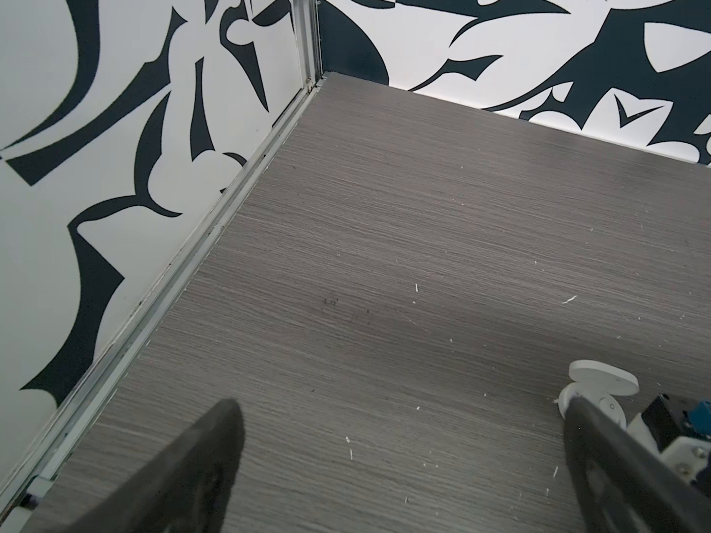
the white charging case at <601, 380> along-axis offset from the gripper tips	16.0 centimeters
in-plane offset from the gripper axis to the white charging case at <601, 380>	right: 19.5 centimeters / down: 17.5 centimeters
